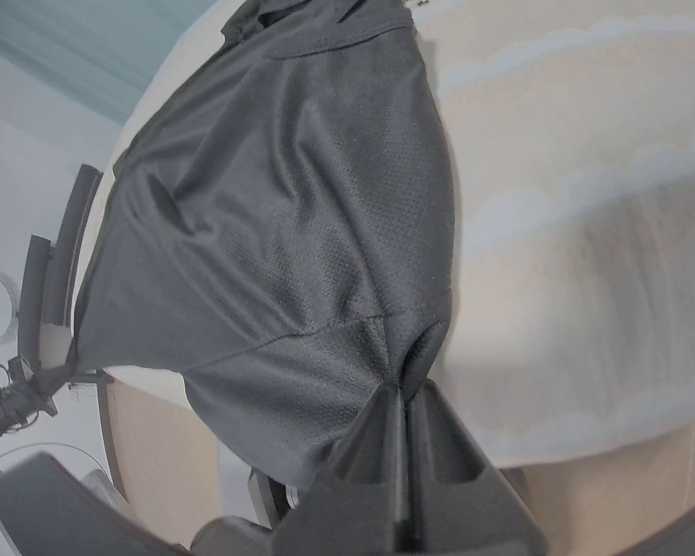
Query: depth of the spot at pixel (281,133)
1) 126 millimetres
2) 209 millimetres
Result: 1
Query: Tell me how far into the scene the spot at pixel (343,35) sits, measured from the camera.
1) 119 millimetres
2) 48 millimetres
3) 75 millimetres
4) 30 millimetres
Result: 1
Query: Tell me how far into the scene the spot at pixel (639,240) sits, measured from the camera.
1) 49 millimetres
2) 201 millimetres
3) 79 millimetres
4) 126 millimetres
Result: 1
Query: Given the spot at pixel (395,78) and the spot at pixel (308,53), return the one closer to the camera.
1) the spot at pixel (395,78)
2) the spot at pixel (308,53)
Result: 1
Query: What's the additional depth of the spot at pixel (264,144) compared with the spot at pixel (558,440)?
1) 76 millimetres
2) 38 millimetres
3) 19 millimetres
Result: 1
